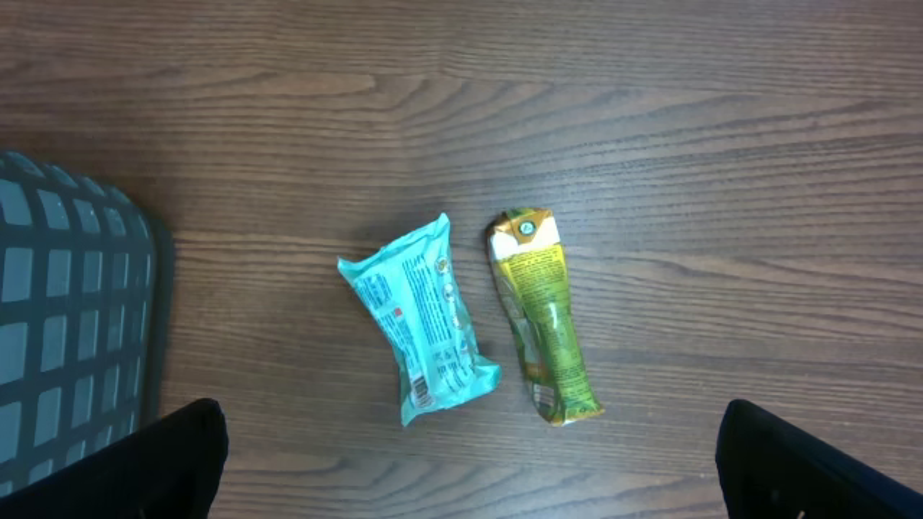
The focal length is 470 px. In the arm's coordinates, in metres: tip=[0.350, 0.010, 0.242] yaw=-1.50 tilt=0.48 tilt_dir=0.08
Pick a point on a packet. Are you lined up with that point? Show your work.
Packet: pixel (401, 281)
Going straight down, the gripper lands at: (464, 318)
Offset right in the picture ≈ -0.042 m
Offset up in the picture ≈ 0.024 m
Picture right, in the arm's axes = (cos(yaw), sin(yaw)) = (cos(-1.50), sin(-1.50)) = (0.071, -0.997)
Picture up, in the arm's axes = (-sin(yaw), cos(yaw)) = (0.997, 0.071)
Move = offset right × picture right + offset up × picture up = -0.042 × (0.071, -0.997) + 0.024 × (0.997, 0.071) = (0.021, 0.044) m
New position = tip + move = (0.350, 0.010) + (0.021, 0.044) = (0.371, 0.054) m
Length of the move = √(0.021² + 0.044²) = 0.049 m
Lined up (within 0.02 m)? 0.049 ≥ 0.02, so no
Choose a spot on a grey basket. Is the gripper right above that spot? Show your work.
Grey basket: pixel (78, 240)
Going straight down, the gripper lands at: (464, 318)
Offset right in the picture ≈ -0.196 m
Offset up in the picture ≈ 0.046 m
Picture right, in the arm's axes = (cos(yaw), sin(yaw)) = (cos(-1.50), sin(-1.50)) = (0.071, -0.997)
Picture up, in the arm's axes = (-sin(yaw), cos(yaw)) = (0.997, 0.071)
Move = offset right × picture right + offset up × picture up = -0.196 × (0.071, -0.997) + 0.046 × (0.997, 0.071) = (0.032, 0.199) m
New position = tip + move = (0.350, 0.010) + (0.032, 0.199) = (0.382, 0.209) m
Length of the move = √(0.032² + 0.199²) = 0.202 m
Lined up (within 0.02 m)? 0.202 ≥ 0.02, so no
